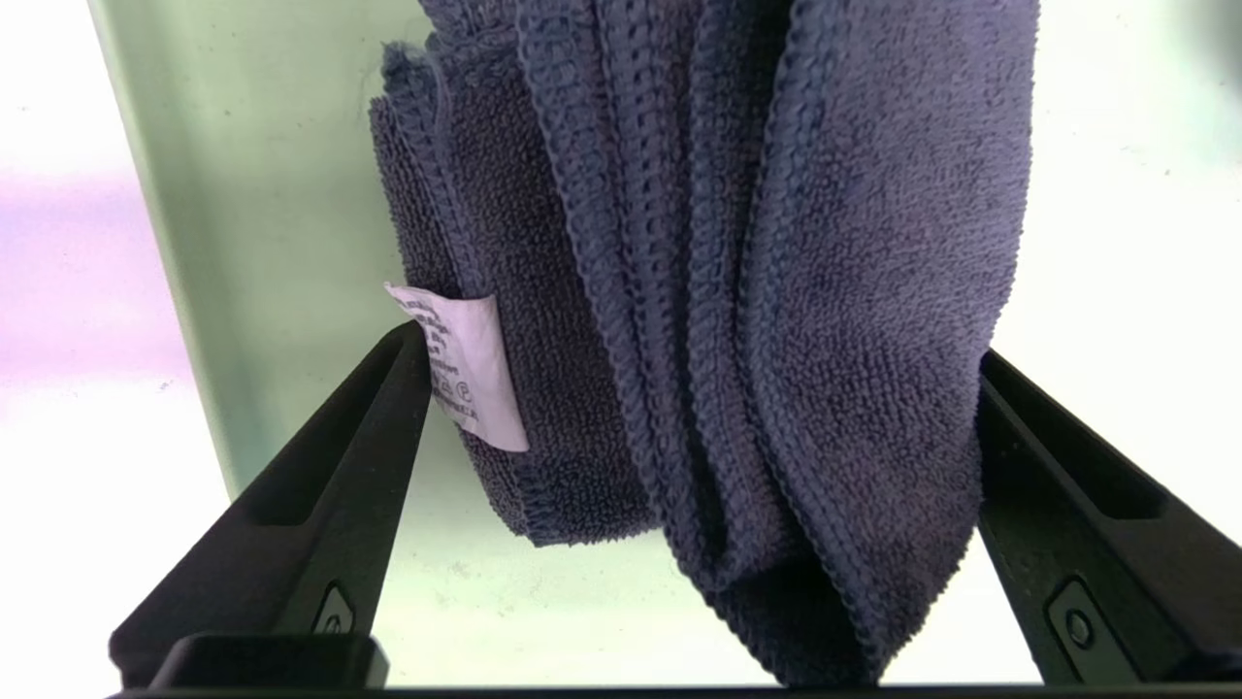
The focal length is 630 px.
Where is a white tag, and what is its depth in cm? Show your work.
Location: (475, 369)
Edges: (441, 296), (514, 451)
Size in pixels = √((514 - 441)² + (451 - 296)²) = 171 px
Actual size ≈ 2.8 cm
Distance from the camera = focal length × actual size / size in pixels = 630 × 2.8 / 171 = 10.3 cm
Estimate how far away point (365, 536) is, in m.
0.085
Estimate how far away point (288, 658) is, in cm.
5.7
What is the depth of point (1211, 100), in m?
0.111
